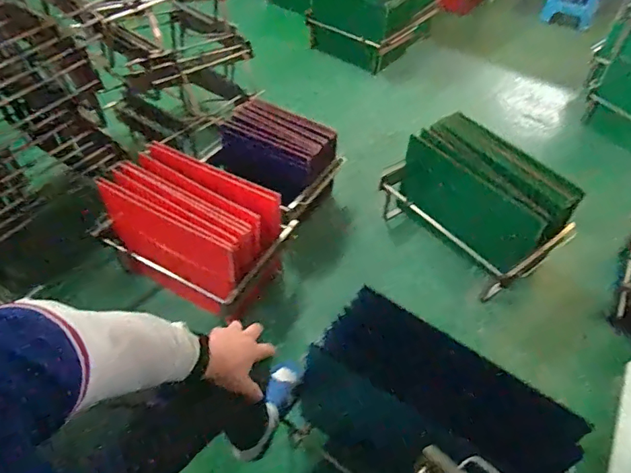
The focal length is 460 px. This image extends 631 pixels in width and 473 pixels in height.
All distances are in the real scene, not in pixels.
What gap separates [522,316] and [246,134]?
143.6 cm

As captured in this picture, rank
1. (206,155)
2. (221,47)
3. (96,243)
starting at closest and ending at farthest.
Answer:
(96,243)
(206,155)
(221,47)

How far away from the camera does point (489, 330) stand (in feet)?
6.09

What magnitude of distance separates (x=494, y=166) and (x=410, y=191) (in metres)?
0.36

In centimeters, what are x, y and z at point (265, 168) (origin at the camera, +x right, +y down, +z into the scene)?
(-21.2, -28.6, 195.9)

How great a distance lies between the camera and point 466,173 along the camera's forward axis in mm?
1922

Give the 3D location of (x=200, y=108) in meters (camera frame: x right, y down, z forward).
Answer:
(-0.621, -0.693, 2.509)

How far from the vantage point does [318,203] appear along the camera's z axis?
203.2cm

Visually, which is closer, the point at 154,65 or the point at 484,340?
the point at 484,340

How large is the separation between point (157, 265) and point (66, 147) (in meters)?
0.59

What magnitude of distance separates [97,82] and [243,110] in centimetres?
63.6

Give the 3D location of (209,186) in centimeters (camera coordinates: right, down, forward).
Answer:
(-37.4, -17.7, 163.5)

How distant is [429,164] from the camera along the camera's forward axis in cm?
199.0

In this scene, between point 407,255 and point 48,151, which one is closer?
point 48,151

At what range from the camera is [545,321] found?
190.3cm

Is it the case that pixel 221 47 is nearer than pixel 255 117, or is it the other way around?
pixel 255 117

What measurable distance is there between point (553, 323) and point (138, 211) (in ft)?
5.51

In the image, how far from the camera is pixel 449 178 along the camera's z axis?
1.96 metres

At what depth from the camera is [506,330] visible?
1.86m

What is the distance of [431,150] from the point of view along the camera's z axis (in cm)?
198.3

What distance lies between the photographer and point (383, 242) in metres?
2.13

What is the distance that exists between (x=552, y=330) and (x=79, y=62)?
204.5cm

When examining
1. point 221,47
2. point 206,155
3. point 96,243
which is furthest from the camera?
point 221,47
